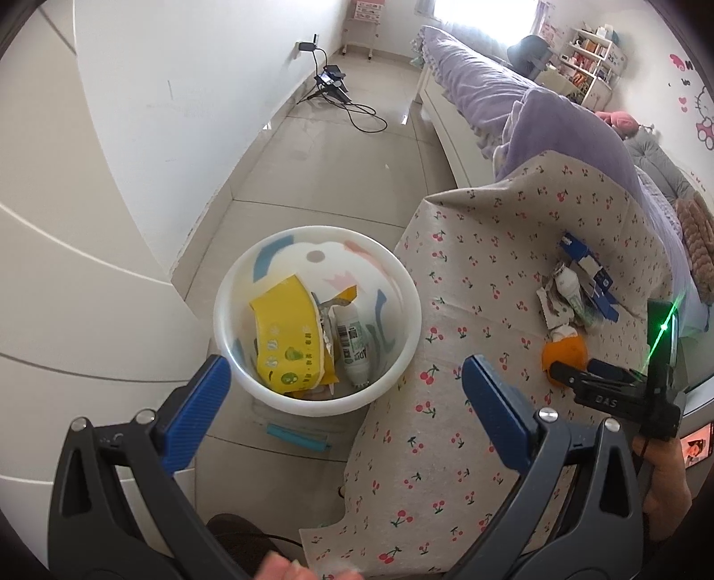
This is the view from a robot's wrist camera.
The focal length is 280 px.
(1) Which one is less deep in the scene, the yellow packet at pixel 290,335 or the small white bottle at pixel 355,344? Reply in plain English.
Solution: The yellow packet.
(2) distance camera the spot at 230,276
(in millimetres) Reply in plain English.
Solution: It's roughly 247 mm from the lens.
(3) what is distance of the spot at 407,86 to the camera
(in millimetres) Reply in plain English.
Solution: 1596 mm.
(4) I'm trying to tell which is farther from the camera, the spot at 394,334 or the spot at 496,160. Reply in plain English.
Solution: The more distant is the spot at 496,160.
